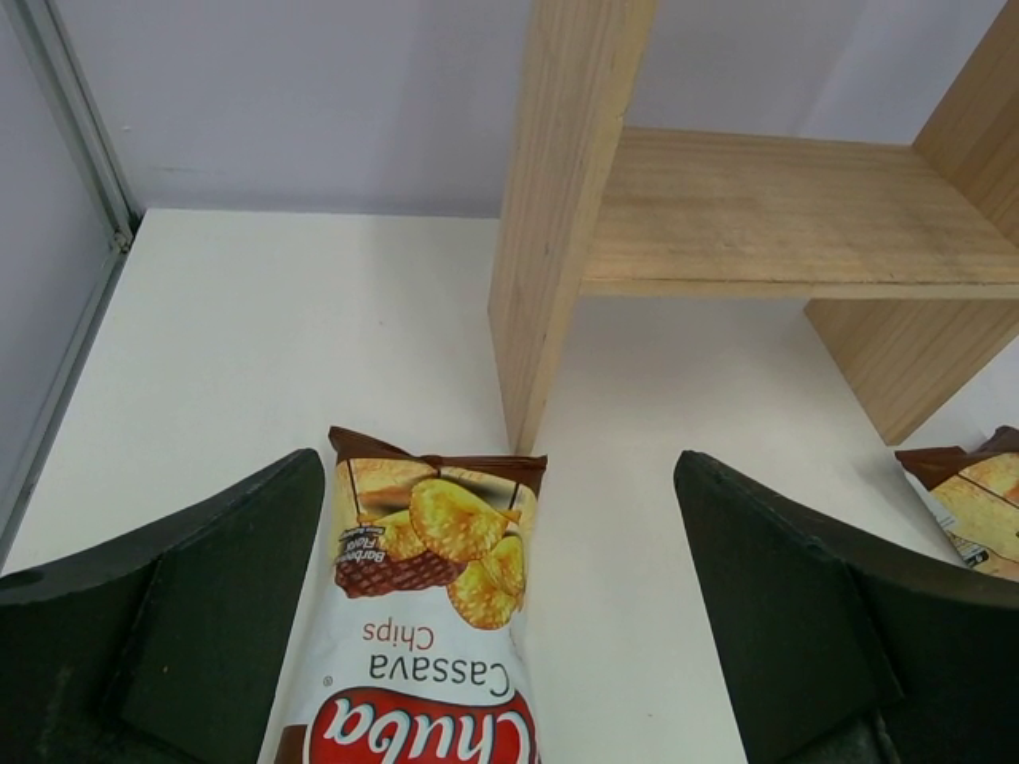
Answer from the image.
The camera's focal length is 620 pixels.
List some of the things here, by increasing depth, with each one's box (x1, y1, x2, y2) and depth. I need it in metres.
cassava chips bag: [275, 428, 546, 764], 0.364 m
wooden shelf: [581, 127, 1019, 299], 0.455 m
cassava chips bag: [896, 427, 1019, 581], 0.514 m

